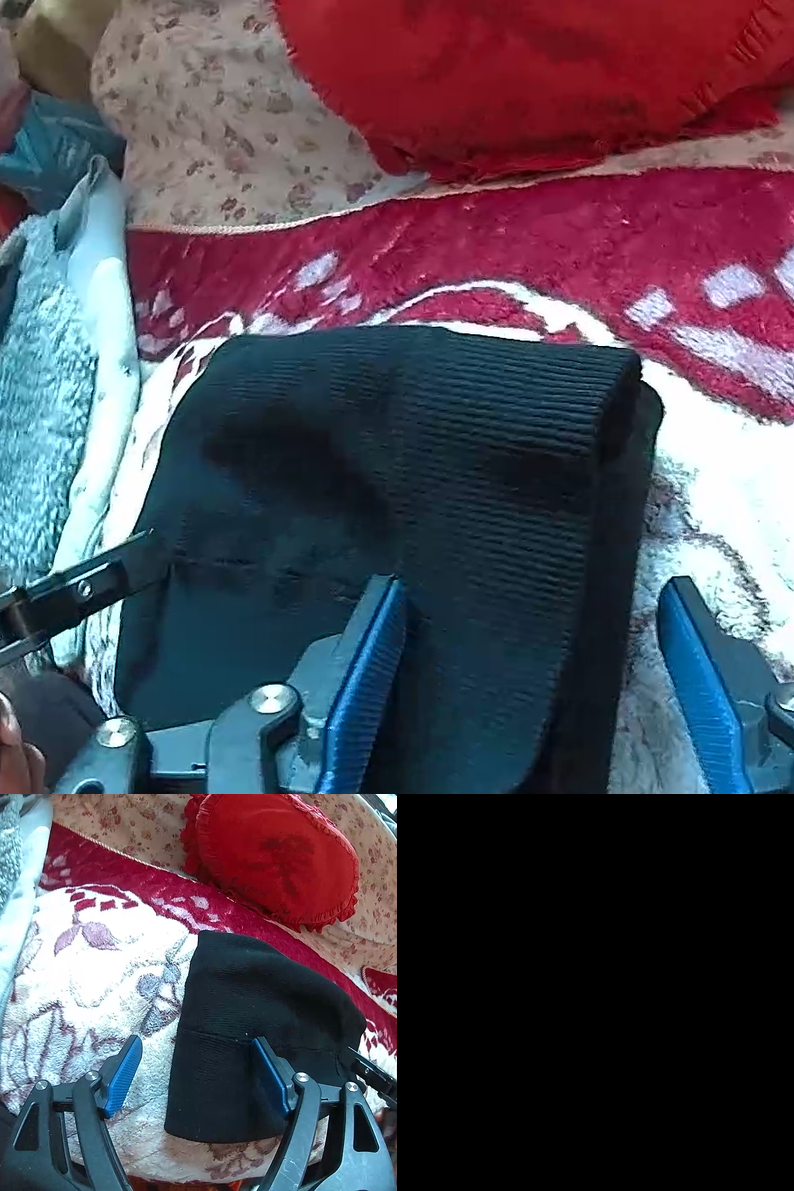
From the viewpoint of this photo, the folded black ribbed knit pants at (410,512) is 5.3 in away.
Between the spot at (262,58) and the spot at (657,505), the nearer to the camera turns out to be the spot at (657,505).
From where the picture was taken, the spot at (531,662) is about 4.0 in away.
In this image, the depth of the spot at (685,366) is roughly 6.2 in.
